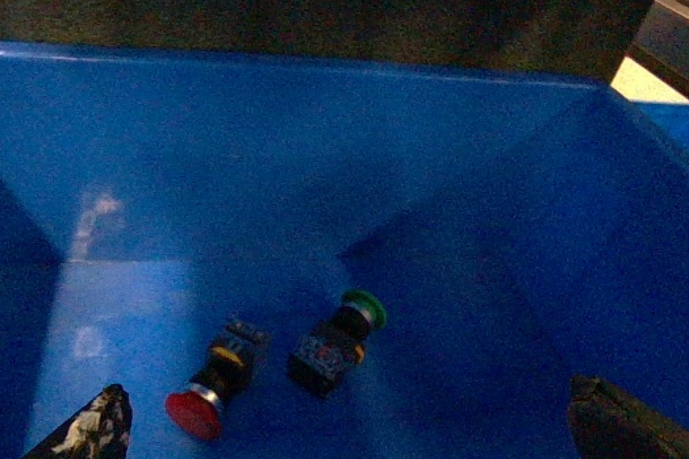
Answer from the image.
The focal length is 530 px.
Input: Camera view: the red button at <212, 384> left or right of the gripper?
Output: left
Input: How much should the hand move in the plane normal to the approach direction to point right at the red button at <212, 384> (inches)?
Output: left by 2.6 inches and down by 5.7 inches
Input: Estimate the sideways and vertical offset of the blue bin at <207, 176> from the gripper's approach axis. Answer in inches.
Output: left by 3.1 inches and down by 2.3 inches
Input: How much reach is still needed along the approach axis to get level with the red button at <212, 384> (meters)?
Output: about 0.167 meters
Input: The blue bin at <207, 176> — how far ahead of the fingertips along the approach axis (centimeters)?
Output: about 28.4 centimeters
